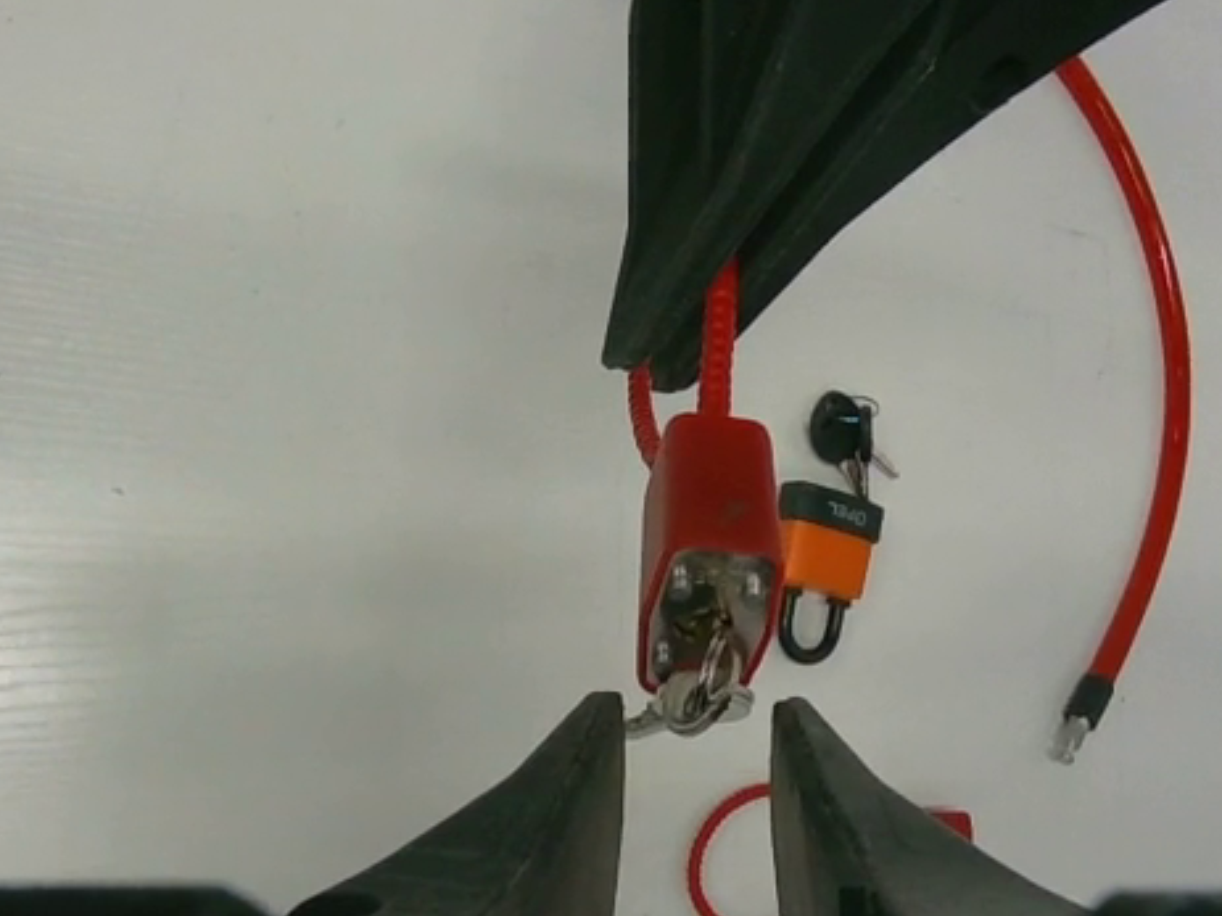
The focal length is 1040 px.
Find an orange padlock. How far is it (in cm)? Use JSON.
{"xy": [830, 529], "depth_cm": 42.4}
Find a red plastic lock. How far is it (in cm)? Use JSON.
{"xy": [711, 571], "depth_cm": 14.0}
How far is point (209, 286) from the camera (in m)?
0.329
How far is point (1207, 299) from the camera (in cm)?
59.6
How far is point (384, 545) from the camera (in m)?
0.355
